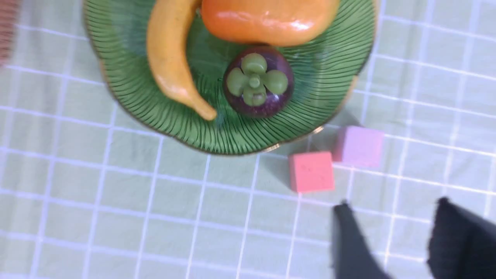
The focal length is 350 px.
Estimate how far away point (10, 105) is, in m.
0.337
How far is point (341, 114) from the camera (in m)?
0.350
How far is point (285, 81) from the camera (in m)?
0.288
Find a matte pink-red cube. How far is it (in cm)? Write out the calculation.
Pixel: (310, 165)
Edge pixels: (290, 173), (332, 170)
Span in the image = √((332 − 290)² + (173 − 170)²) = 42 px
Physical span ≈ 3.8 cm
Distance from the camera = focal length × physical span / span in the image = 350 × 3.8 / 42 = 31.7 cm
